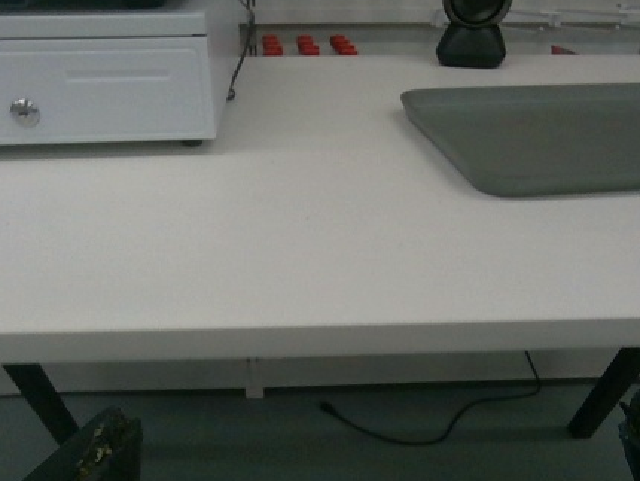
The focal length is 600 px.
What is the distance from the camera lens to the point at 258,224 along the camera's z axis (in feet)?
1.314

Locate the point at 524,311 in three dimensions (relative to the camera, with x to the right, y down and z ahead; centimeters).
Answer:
(10.7, 3.8, 31.1)

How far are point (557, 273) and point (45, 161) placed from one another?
1.325 ft

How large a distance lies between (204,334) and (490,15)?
70.2cm

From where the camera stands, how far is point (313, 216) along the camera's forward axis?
1.347ft

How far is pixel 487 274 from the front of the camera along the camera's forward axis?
0.345 metres

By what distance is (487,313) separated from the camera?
1.019 feet

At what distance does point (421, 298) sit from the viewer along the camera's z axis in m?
0.321

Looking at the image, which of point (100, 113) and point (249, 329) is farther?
point (100, 113)

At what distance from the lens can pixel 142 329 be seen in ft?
0.967

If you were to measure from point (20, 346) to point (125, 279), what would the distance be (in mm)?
65

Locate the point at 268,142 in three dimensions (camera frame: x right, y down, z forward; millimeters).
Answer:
(-46, -88, 549)

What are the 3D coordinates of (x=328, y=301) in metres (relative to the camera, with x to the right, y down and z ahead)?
(0.004, 0.033, 0.317)

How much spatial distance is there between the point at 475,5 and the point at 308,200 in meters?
0.546

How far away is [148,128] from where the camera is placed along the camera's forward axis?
1.636ft

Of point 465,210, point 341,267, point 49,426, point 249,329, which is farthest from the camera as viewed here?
point 49,426

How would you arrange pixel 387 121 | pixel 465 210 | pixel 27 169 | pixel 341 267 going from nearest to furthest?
pixel 341 267 < pixel 465 210 < pixel 27 169 < pixel 387 121

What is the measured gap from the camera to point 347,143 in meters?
0.553

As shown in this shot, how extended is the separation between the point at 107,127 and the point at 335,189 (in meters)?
0.196

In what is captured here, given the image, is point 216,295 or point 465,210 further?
point 465,210

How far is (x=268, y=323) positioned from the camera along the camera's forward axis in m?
0.299

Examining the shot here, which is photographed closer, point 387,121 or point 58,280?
point 58,280

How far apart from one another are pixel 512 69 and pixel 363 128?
0.374m
